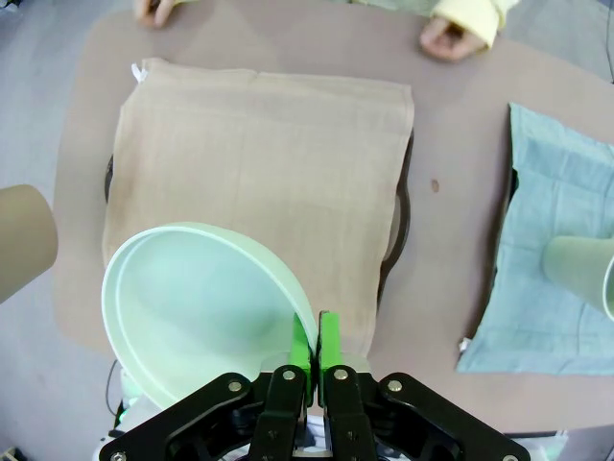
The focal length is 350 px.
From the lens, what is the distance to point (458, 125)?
41.5 cm

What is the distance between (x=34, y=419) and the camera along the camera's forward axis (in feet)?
5.268

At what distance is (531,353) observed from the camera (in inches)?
16.17

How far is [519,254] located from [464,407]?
243mm

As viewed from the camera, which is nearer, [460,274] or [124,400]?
[460,274]

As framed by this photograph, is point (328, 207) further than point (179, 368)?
Yes

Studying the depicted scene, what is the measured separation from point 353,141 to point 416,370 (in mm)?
324

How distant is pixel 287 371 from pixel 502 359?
17.40 inches

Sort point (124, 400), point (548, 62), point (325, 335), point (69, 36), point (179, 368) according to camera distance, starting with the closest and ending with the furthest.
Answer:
1. point (325, 335)
2. point (179, 368)
3. point (548, 62)
4. point (124, 400)
5. point (69, 36)

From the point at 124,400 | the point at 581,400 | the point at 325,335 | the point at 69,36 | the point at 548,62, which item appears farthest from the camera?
the point at 69,36

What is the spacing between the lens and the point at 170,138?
45.5 cm

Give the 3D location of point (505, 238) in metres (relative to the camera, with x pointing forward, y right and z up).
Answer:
(0.404, 0.252, -0.002)

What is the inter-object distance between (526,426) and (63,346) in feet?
6.406

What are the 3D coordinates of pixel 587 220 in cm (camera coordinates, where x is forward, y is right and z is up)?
(39.4, 40.4, 2.4)

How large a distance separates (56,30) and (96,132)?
1.713 metres

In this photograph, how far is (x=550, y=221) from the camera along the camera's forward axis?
1.322 ft

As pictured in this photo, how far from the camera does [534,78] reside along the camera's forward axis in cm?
39.1

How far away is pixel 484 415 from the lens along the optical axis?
0.452 m

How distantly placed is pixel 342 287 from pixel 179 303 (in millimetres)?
296

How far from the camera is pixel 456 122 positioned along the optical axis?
0.415 meters

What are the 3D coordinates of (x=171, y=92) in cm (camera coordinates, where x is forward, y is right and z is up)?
(44.3, -19.6, 20.5)

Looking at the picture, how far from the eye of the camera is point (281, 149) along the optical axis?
1.442ft

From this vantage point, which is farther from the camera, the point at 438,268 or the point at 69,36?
the point at 69,36
